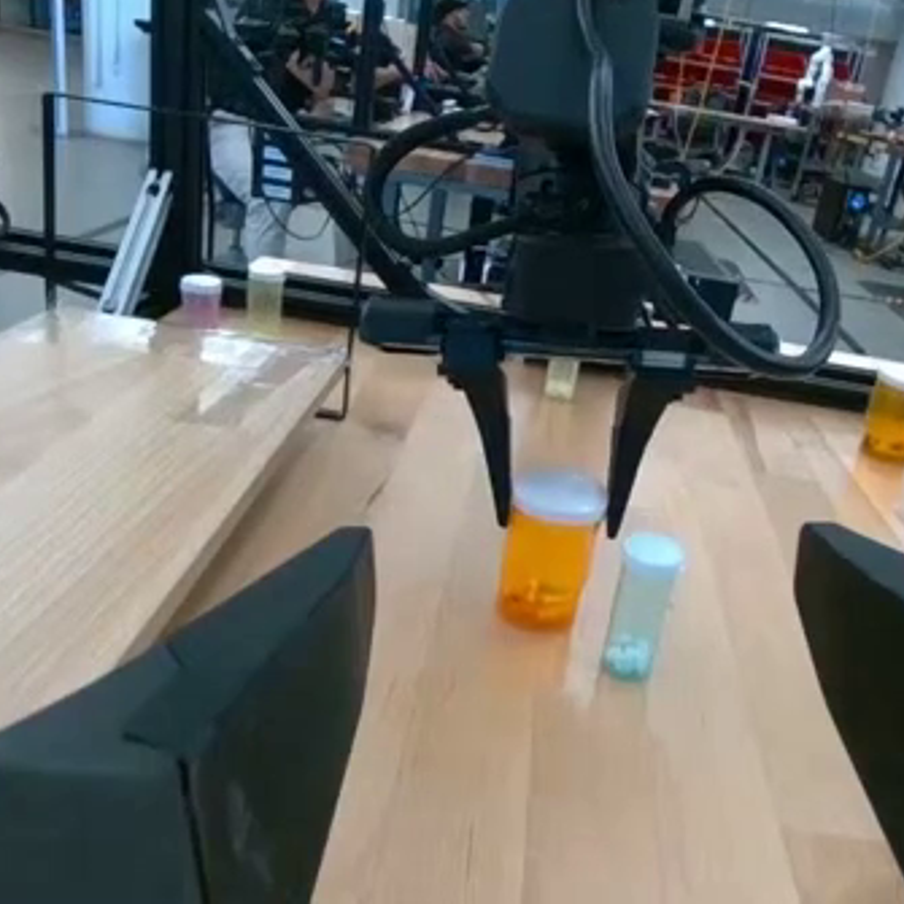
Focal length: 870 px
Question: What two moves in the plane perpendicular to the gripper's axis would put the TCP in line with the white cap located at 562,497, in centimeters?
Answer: right 0.6 centimeters and down 11.6 centimeters

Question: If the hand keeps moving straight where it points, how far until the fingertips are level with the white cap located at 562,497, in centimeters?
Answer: 25.8 centimeters

